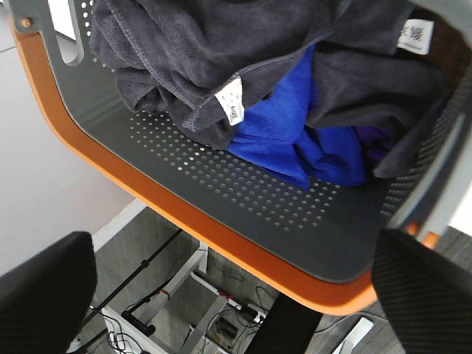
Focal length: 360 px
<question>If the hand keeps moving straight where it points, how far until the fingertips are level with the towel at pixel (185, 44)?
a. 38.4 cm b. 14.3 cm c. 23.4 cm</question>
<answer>c</answer>
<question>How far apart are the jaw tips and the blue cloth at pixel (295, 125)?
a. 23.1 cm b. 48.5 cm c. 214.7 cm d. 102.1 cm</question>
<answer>a</answer>
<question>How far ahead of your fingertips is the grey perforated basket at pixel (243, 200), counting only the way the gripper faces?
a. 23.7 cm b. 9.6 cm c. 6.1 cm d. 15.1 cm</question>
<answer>a</answer>
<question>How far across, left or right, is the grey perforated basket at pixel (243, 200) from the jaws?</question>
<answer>right: 1.3 cm</answer>
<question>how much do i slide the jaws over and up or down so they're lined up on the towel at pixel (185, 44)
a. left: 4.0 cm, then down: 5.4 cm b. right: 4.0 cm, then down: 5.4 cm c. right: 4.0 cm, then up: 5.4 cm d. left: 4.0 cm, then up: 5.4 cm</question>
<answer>d</answer>
